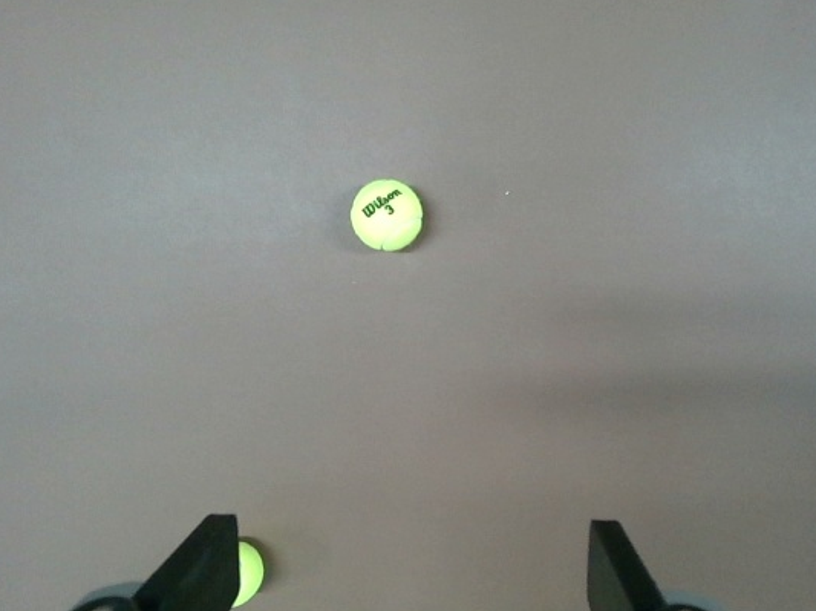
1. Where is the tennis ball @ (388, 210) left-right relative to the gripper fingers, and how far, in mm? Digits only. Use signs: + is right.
-49
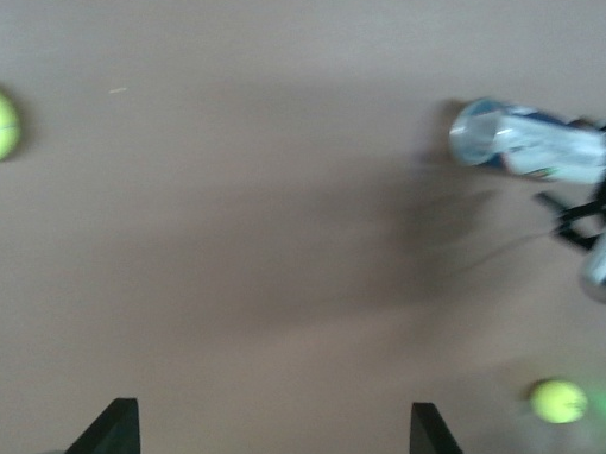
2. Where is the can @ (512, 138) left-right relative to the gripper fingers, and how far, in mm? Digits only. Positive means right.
215
